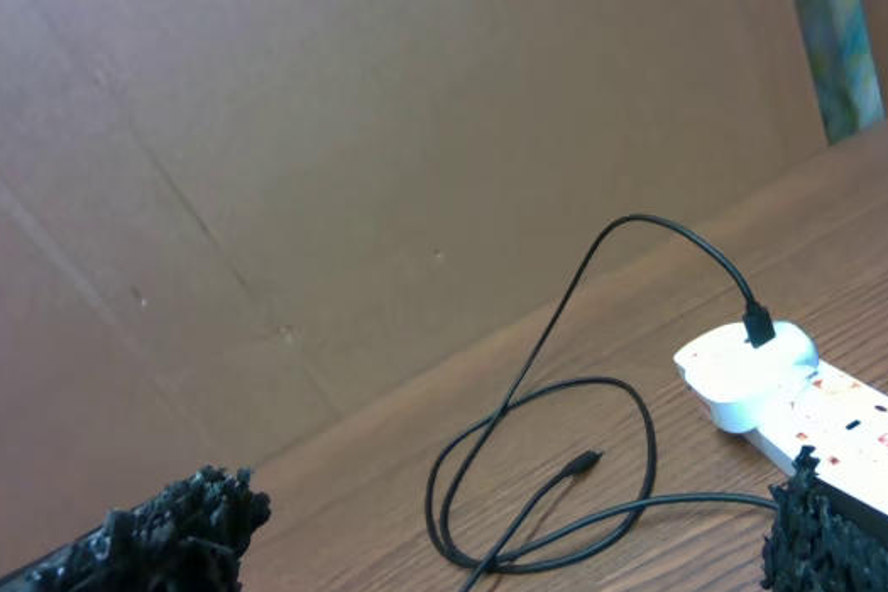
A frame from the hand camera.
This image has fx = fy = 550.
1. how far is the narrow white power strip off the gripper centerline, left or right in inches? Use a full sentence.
I need to move sideways to line up with the narrow white power strip, and the move is 5.7in right.
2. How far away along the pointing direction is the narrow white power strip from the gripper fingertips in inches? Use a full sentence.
To be level with the narrow white power strip, the gripper must still advance 7.1in.
